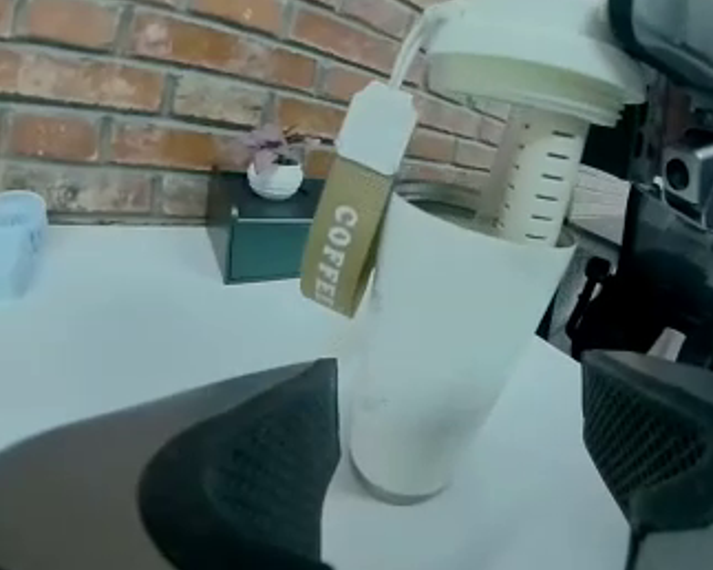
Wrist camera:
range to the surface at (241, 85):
36.0 centimetres
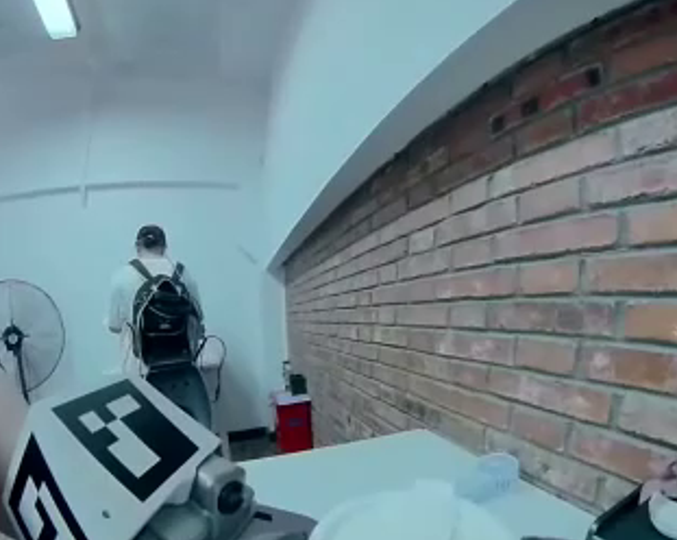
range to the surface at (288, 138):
175.6 centimetres
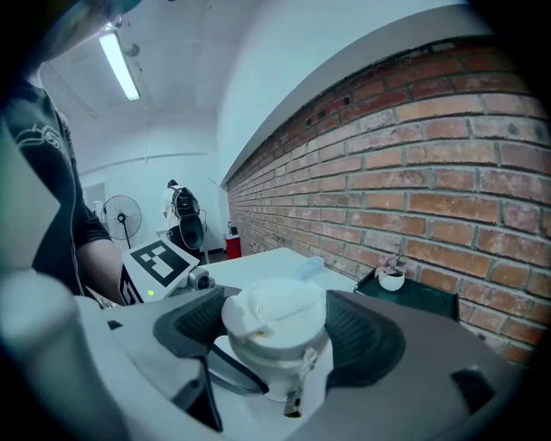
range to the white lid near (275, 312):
7.8 centimetres
